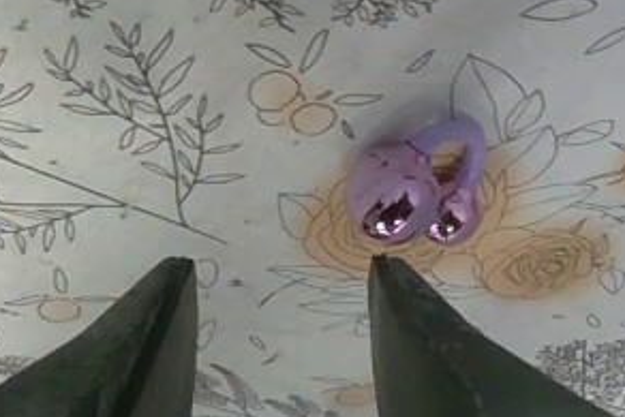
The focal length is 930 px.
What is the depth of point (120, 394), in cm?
8.9
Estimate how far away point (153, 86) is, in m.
0.155
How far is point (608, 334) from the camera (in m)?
0.242
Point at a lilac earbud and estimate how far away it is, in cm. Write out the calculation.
Location: (401, 204)
Edges: (349, 179), (478, 179)
Span in pixels = 478 − 349 = 129 px
True span ≈ 2.5 cm
Depth = focal length × true span ÷ span in pixels = 930 × 2.5 ÷ 129 = 18.0 cm
